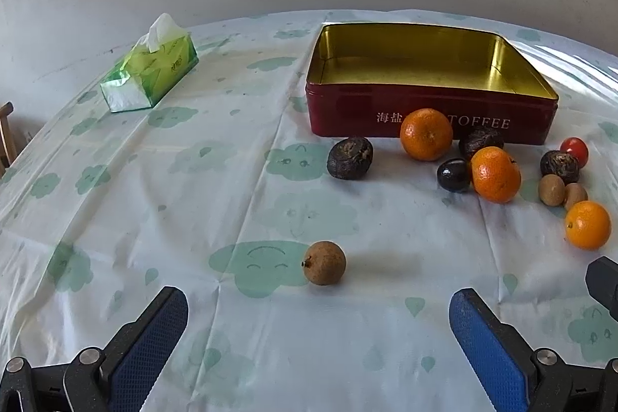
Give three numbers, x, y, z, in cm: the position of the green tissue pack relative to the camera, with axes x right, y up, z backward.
(-21.9, 20.2, -36.7)
